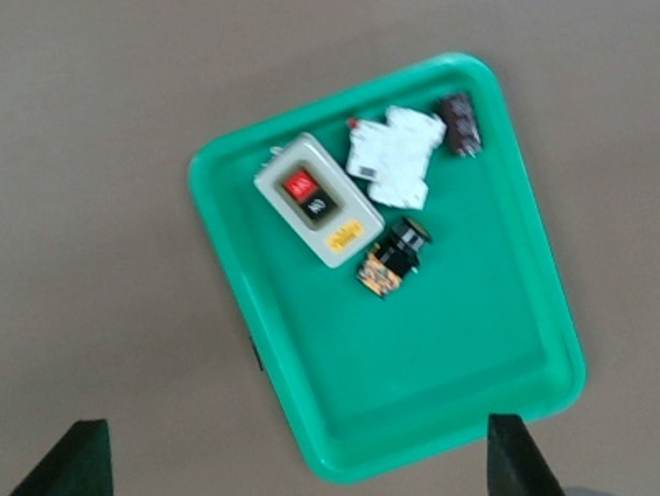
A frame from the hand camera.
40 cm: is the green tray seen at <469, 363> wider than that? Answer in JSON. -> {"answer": false}
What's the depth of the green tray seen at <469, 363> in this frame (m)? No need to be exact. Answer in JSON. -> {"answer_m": 0.59}
